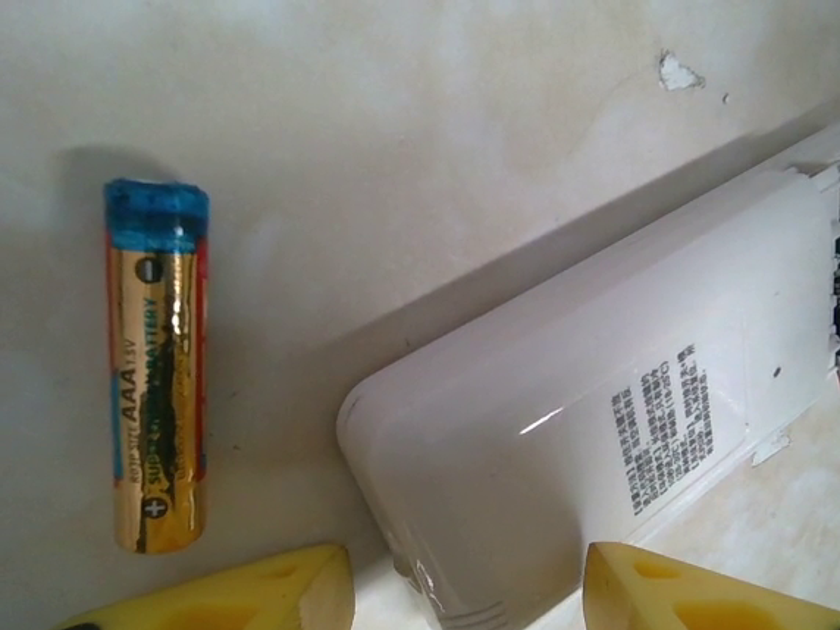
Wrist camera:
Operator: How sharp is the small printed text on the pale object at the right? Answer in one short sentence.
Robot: The small print is too blurry to read clearly.
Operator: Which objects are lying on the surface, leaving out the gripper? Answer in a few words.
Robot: A battery and a white plastic device
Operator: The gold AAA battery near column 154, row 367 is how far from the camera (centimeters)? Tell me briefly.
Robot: It's about 6.3cm away.
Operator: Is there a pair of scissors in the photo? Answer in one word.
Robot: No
